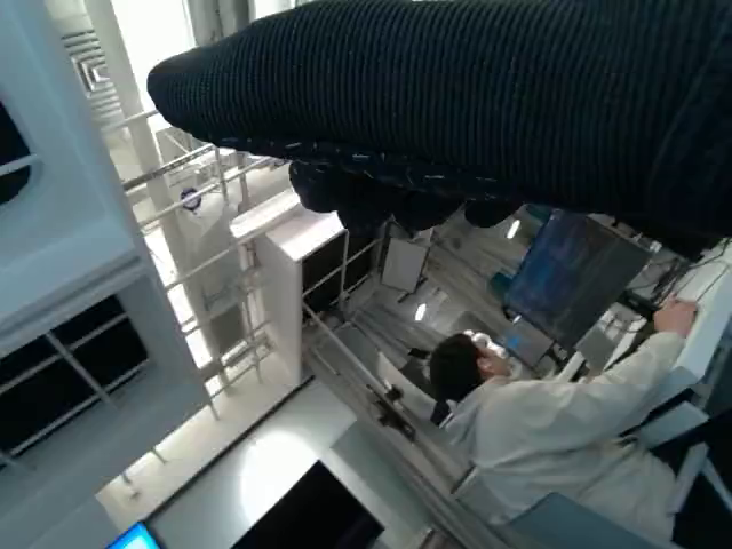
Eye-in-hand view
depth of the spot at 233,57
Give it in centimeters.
The spot at 233,57 sits about 8.1 centimeters away.
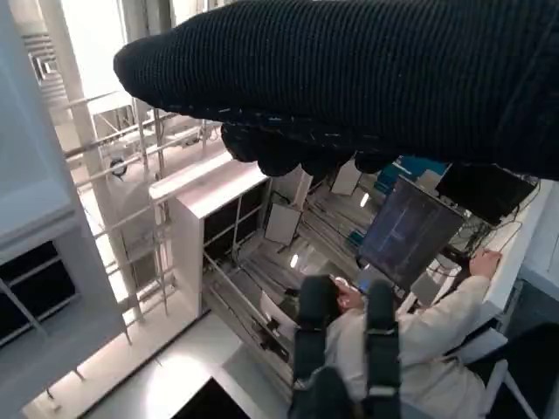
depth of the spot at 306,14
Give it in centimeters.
The spot at 306,14 sits about 6.7 centimeters away.
